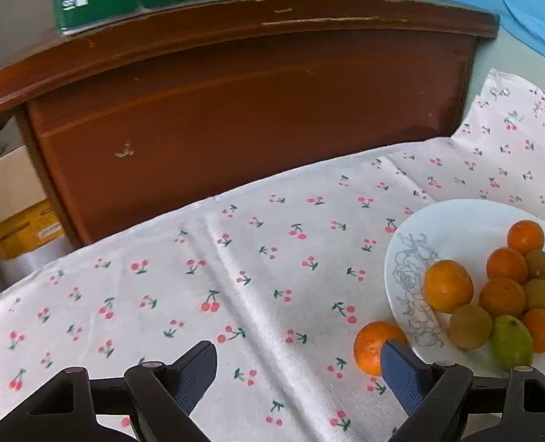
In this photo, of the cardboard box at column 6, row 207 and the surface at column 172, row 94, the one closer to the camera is the surface at column 172, row 94.
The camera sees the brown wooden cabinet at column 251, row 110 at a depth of 27.8 cm.
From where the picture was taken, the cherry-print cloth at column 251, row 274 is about 24.5 cm away.
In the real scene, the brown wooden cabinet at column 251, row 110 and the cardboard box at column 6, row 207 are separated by 29.9 cm, point to point.
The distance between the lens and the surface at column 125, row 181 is 26.6 cm.
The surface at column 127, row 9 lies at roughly 18.5 cm from the camera.
